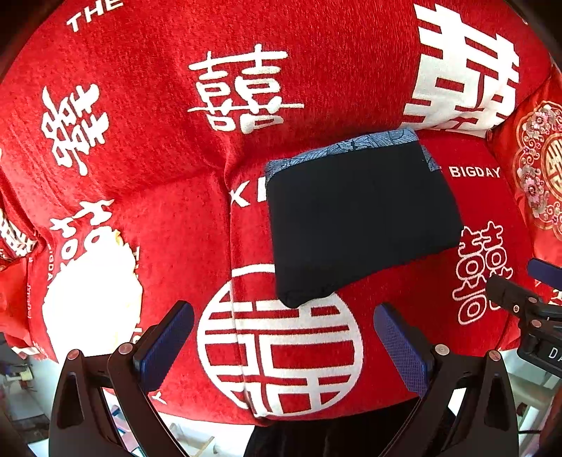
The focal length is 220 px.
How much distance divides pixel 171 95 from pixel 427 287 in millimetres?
506

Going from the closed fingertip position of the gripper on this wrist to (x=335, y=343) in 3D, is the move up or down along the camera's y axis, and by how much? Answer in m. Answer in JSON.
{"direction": "down", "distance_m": 0.123}

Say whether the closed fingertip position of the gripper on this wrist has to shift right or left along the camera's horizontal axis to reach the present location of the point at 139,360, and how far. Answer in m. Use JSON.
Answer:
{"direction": "left", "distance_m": 0.054}

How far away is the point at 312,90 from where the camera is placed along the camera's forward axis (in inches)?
10.01

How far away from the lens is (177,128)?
300 millimetres

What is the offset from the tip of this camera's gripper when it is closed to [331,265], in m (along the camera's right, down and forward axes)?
(0.062, -0.001, 0.134)

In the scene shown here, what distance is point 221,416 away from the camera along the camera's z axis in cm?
29.2

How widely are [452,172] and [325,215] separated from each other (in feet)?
1.022

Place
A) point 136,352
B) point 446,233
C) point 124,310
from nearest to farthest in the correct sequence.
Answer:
1. point 136,352
2. point 446,233
3. point 124,310

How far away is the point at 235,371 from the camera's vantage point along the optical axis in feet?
1.017

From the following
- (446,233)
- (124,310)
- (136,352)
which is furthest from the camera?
(124,310)

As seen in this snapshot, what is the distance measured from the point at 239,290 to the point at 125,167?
32.6 cm

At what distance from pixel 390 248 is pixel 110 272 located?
1.835 ft

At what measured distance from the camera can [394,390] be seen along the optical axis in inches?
10.08

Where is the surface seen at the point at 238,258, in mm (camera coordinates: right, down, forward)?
(-75, 36, 369)

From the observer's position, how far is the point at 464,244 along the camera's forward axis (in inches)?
11.10

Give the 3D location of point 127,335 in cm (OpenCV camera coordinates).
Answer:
(-31.8, 20.0, 32.7)

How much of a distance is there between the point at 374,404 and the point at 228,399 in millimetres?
254

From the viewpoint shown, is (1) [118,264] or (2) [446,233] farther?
(1) [118,264]

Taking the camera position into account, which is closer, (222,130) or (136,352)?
(136,352)

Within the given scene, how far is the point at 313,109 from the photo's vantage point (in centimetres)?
28.2

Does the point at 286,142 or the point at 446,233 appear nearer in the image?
the point at 446,233

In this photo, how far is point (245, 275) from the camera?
0.357 meters

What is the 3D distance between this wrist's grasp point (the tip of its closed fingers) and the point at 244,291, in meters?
0.236

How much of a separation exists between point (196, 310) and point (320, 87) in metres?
0.405

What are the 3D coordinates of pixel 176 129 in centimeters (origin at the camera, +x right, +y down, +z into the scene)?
(-17.8, -18.4, 30.1)

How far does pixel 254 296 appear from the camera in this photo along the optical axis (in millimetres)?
341
